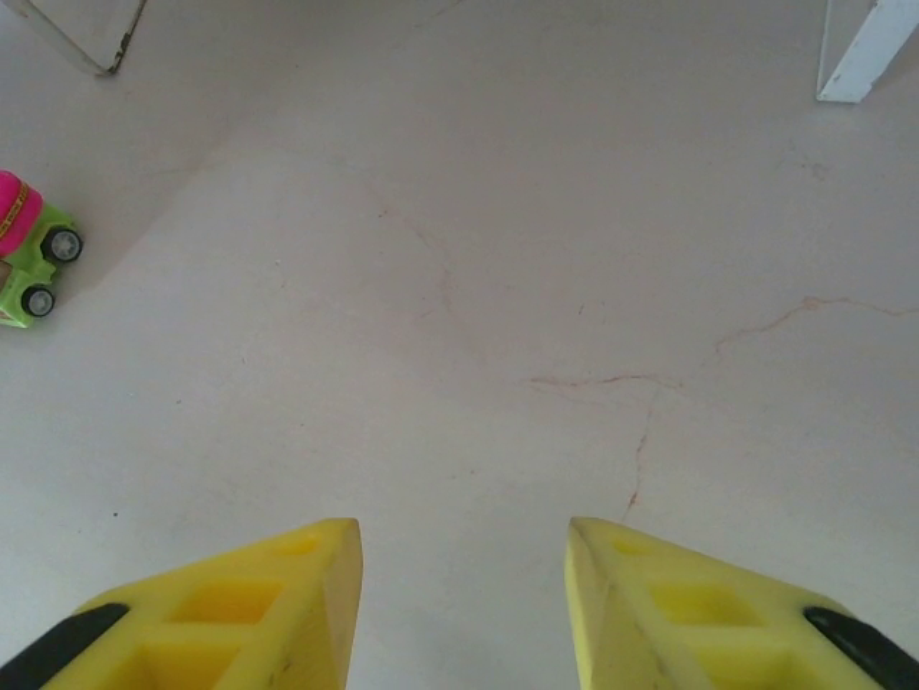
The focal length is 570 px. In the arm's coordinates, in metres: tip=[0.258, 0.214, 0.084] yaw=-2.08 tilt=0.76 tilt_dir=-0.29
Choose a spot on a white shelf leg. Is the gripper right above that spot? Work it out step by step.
White shelf leg: pixel (885, 35)
Where the gripper would land: (512, 528)
Gap right in the image ≈ 0.101 m
Gap up in the image ≈ 0.124 m
Image right, in the arm's axes = (cos(yaw), sin(yaw)) = (cos(-2.08), sin(-2.08)) = (-0.487, -0.873)
Image up, in the arm's axes = (-sin(yaw), cos(yaw)) = (0.873, -0.487)
Move = gap right · image right + gap up · image up = 0.101 · (-0.487, -0.873) + 0.124 · (0.873, -0.487) = (0.059, -0.149) m
Target = tip + move = (0.258, 0.214) + (0.059, -0.149) = (0.317, 0.065) m
Length of the move = √(0.059² + (-0.149)²) = 0.160 m
Lined up (within 0.02 m)? 0.160 ≥ 0.02, so no
